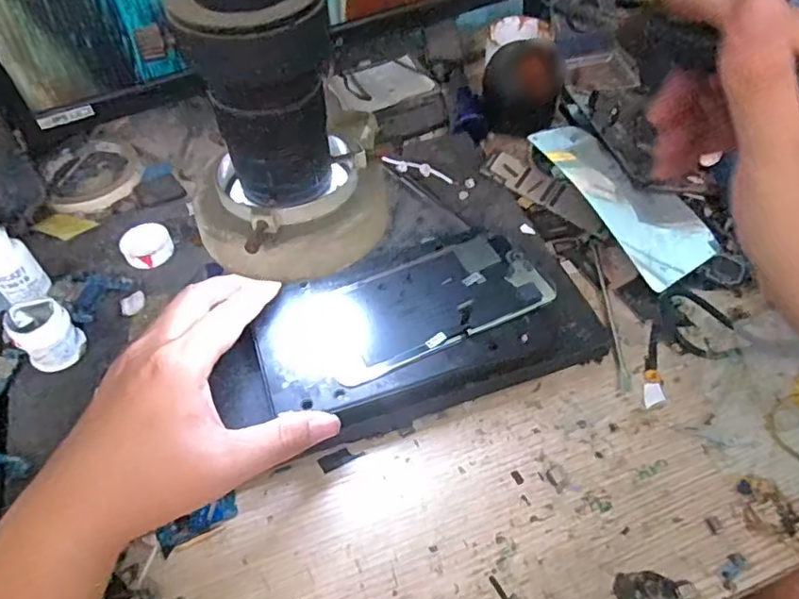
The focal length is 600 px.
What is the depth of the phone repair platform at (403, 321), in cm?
39.6
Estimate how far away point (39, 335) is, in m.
0.362
